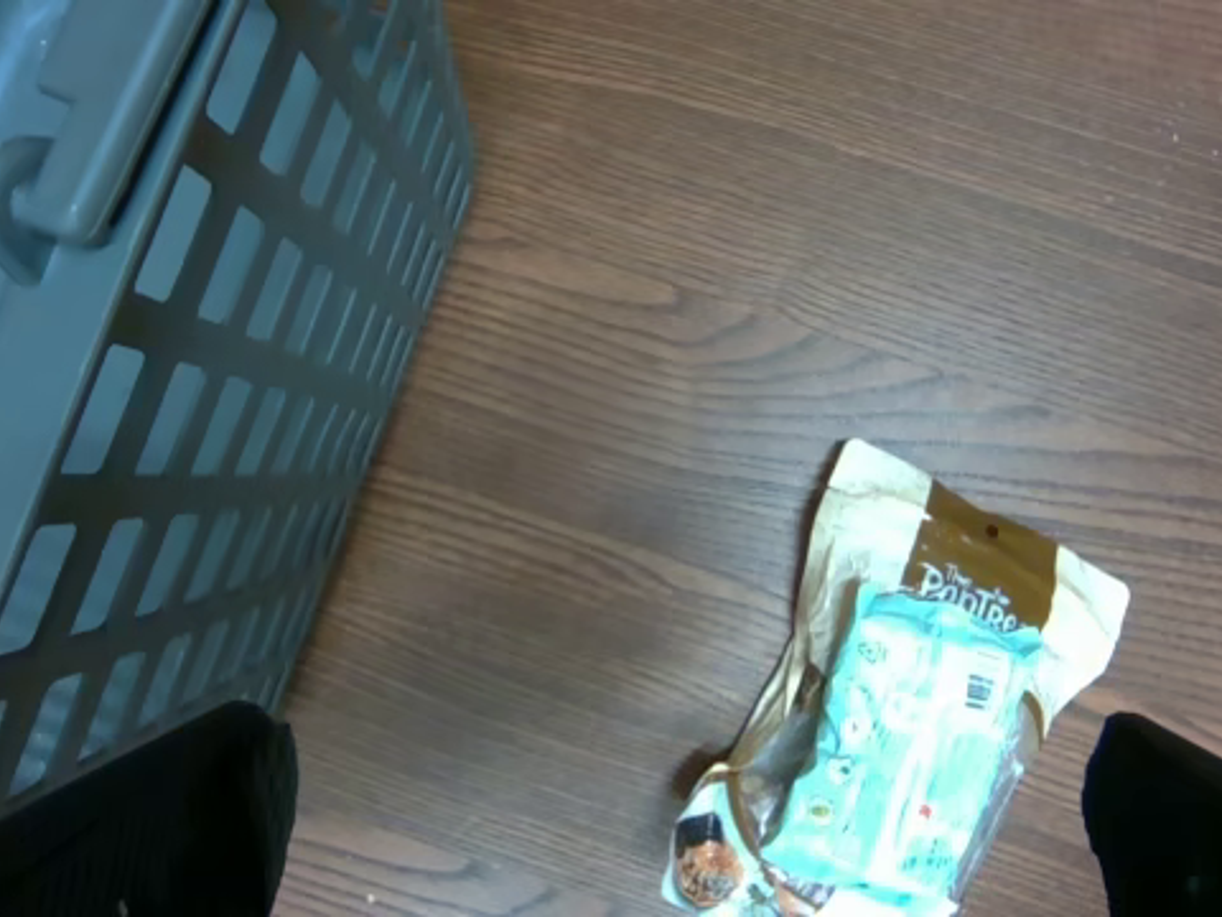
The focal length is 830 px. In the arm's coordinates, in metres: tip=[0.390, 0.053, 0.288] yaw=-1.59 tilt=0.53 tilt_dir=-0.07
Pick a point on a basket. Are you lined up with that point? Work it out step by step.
Basket: at (87, 383)
Where the gripper would land: (654, 575)
Offset right in the picture ≈ -0.097 m
Offset up in the picture ≈ 0.048 m
Picture right, in the arm's axes = (cos(yaw), sin(yaw)) = (cos(-1.59), sin(-1.59)) = (-0.019, -1.000)
Picture up, in the arm's axes = (-sin(yaw), cos(yaw)) = (1.000, -0.019)
Move = offset right × picture right + offset up × picture up = -0.097 × (-0.019, -1.000) + 0.048 × (1.000, -0.019) = (0.050, 0.096) m
Goal = tip + move = (0.390, 0.053) + (0.050, 0.096) = (0.440, 0.149) m
Length of the move = √(0.050² + 0.096²) = 0.108 m
Lined up (within 0.02 m)? 0.108 ≥ 0.02, so no
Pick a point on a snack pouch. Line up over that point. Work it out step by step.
Snack pouch: at (927, 689)
Where the gripper would land: (654, 575)
Offset right in the picture ≈ 0.112 m
Offset up in the picture ≈ -0.042 m
Picture right, in the arm's axes = (cos(yaw), sin(yaw)) = (cos(-1.59), sin(-1.59)) = (-0.019, -1.000)
Picture up, in the arm's axes = (-sin(yaw), cos(yaw)) = (1.000, -0.019)
Move = offset right × picture right + offset up × picture up = 0.112 × (-0.019, -1.000) + (-0.042) × (1.000, -0.019) = (-0.044, -0.111) m
Goal = tip + move = (0.390, 0.053) + (-0.044, -0.111) = (0.346, -0.058) m
Length of the move = √((-0.044)² + (-0.111)²) = 0.119 m
Lined up before moving (within 0.02 m)? 0.119 ≥ 0.02, so no
